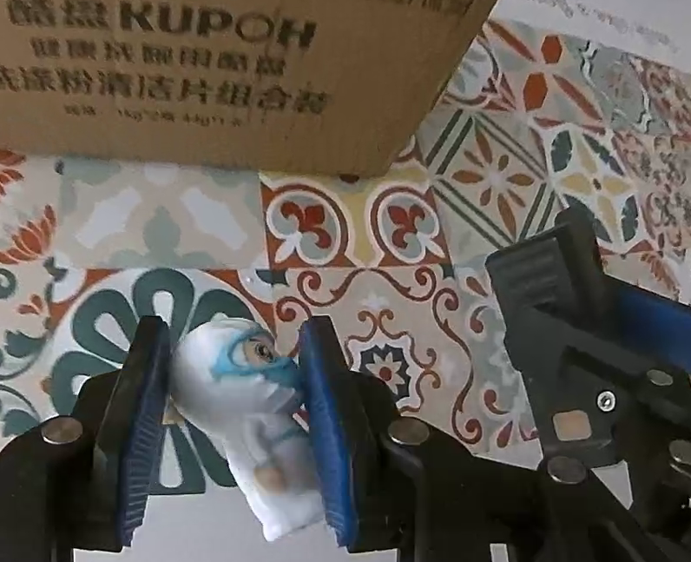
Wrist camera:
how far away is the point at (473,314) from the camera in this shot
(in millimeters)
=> 256 millimeters.
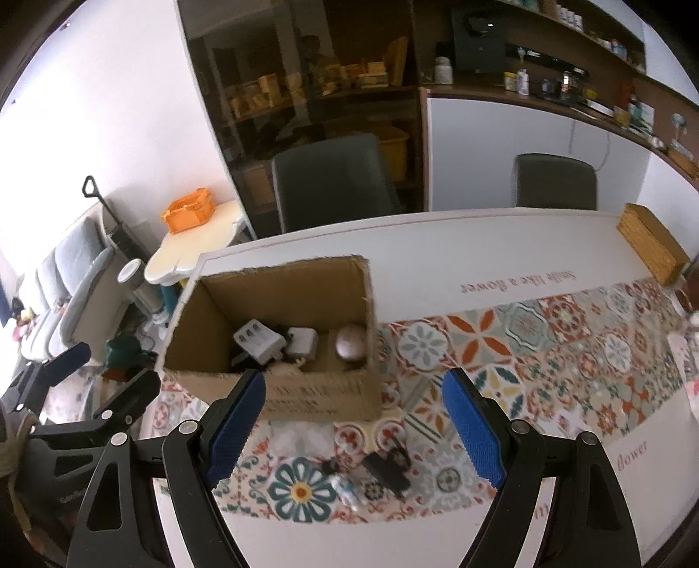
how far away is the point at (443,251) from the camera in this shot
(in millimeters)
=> 513 millimeters.
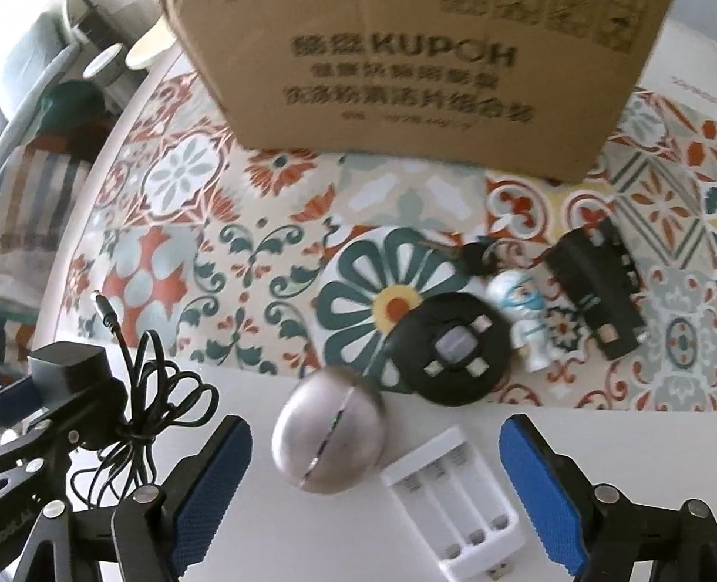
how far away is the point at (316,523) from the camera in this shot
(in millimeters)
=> 161 millimeters.
